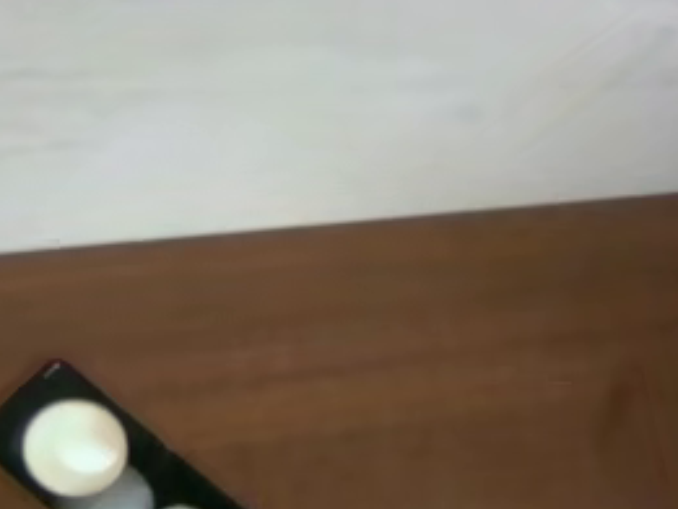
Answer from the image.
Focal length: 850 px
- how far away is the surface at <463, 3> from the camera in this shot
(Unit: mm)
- 463 millimeters
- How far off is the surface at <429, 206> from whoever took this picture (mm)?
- 611 millimeters
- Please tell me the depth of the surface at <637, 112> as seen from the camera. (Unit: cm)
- 59.8 centimeters
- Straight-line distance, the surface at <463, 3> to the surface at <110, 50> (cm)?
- 18.3 centimeters
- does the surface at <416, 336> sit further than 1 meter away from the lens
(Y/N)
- N
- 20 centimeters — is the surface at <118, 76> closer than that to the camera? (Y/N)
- N
